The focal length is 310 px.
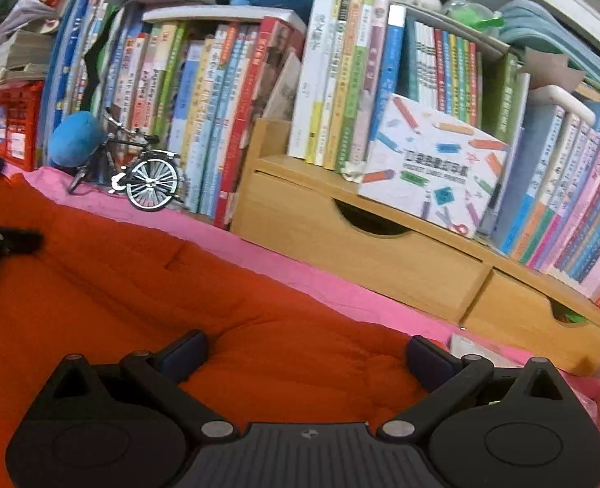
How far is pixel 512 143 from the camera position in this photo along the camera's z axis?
250mm

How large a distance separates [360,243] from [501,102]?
0.725 ft

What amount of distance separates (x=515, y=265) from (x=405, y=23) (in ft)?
0.898

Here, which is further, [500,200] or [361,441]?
[500,200]

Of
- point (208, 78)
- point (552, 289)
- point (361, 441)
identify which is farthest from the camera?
point (208, 78)

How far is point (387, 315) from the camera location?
10.33 inches

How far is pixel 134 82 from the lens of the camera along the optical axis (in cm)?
31.1

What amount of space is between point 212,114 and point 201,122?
0.77 inches

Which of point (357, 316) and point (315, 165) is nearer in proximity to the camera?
point (357, 316)

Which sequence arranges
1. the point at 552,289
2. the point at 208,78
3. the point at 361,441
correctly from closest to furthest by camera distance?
the point at 361,441 < the point at 552,289 < the point at 208,78

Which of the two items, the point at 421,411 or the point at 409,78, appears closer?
the point at 421,411

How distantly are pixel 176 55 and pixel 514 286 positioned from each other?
0.445 m

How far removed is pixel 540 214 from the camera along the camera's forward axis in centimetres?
23.5

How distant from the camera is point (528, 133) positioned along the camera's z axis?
23.7cm

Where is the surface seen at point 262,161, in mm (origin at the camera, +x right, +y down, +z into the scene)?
(-36, -78, 285)

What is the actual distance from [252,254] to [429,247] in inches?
6.45

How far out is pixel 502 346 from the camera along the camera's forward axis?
25.2 cm

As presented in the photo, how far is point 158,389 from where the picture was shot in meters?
0.069

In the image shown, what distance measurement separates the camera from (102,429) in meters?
0.046

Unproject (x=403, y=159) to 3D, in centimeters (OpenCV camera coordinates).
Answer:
(8.5, -7.2, 24.2)

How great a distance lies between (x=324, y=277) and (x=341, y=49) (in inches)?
9.52

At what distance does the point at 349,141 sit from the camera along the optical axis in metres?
0.315

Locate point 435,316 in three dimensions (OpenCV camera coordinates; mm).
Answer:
(132, 69, 276)
